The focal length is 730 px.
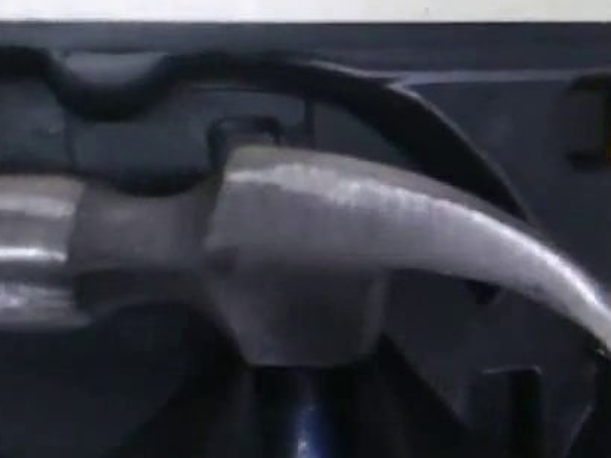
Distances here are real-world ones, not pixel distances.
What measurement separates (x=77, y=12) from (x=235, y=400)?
0.09 metres

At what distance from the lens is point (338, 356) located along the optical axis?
10.4 centimetres

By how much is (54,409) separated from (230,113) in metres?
0.06

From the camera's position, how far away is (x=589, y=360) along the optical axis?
0.17 meters

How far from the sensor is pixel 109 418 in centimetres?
13.3

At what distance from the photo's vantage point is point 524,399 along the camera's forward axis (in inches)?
6.55

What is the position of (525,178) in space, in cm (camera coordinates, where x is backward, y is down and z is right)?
(-14.8, -1.0, 4.4)

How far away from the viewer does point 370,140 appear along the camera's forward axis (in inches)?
5.79

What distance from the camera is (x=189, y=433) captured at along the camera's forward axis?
82mm

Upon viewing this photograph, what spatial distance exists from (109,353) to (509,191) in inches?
3.27

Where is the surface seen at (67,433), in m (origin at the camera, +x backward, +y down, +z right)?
(-0.132, 0.036, -0.042)

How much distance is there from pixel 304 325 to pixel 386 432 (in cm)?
2.2

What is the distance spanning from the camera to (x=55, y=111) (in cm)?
12.9

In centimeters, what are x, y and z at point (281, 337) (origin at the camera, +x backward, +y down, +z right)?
(-10.5, 1.5, -0.4)

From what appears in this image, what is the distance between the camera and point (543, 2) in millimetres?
174

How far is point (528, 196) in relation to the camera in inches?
5.85
